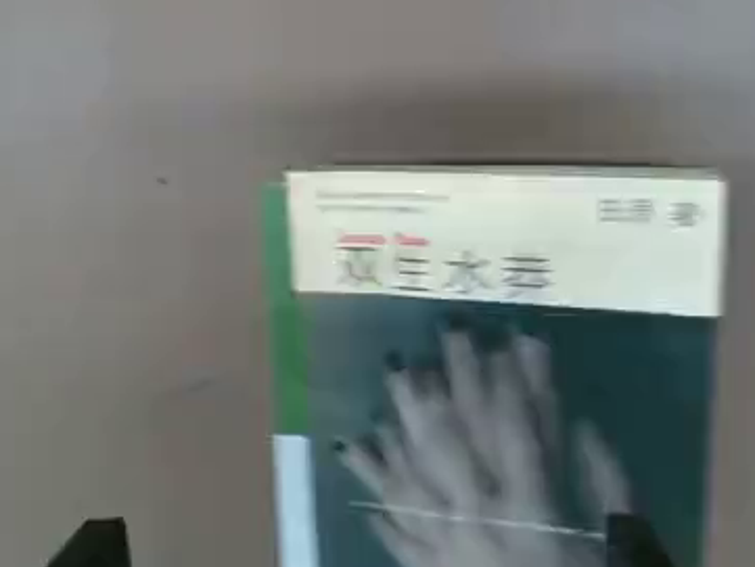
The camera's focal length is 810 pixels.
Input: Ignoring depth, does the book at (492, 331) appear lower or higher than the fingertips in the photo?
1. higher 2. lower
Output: 1
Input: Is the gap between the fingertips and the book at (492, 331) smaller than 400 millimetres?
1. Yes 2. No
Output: 1
